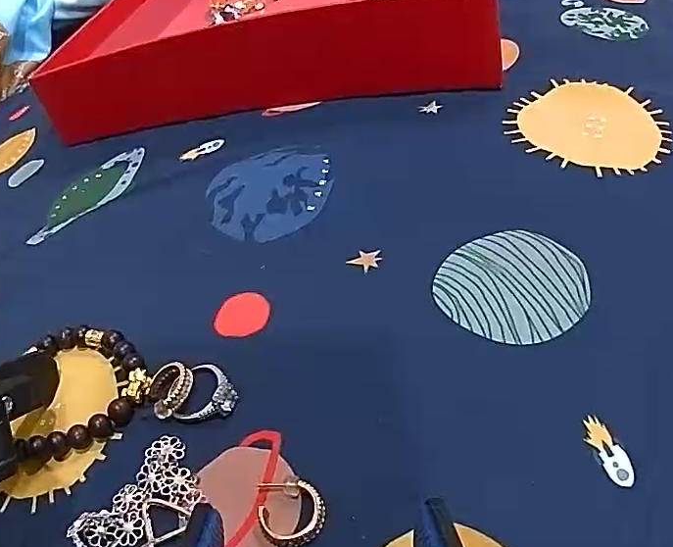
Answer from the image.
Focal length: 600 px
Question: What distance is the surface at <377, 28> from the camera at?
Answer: 0.250m

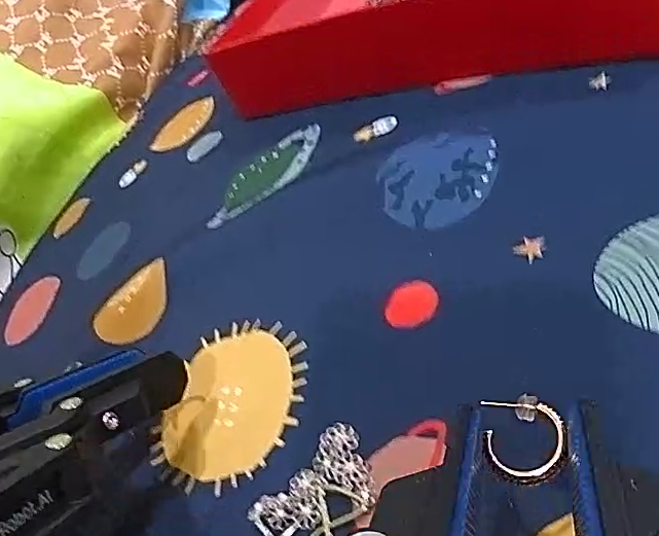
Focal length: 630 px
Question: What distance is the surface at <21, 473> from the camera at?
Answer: 0.126m

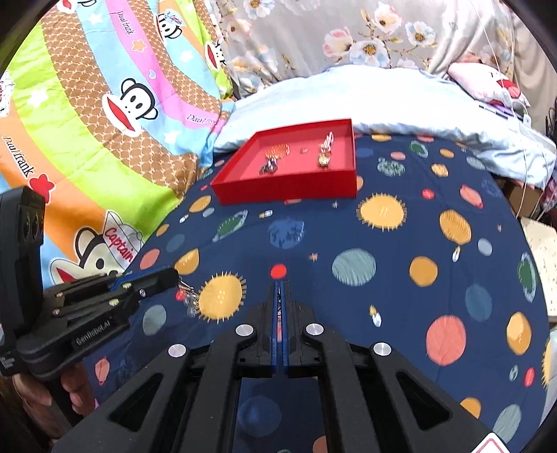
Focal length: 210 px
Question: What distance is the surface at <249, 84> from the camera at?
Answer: 1.073m

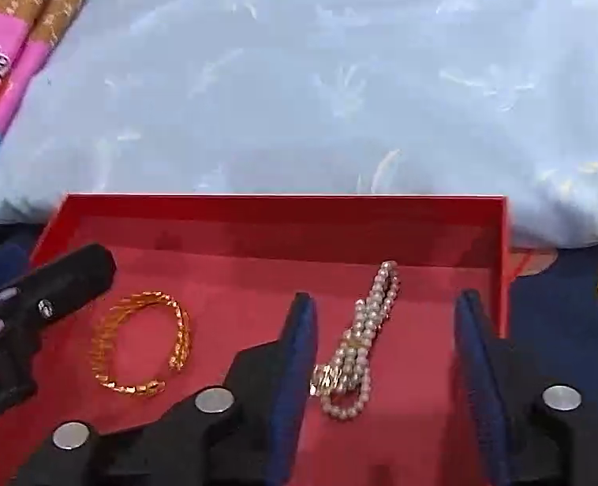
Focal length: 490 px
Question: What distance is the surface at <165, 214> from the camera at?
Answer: 0.242m

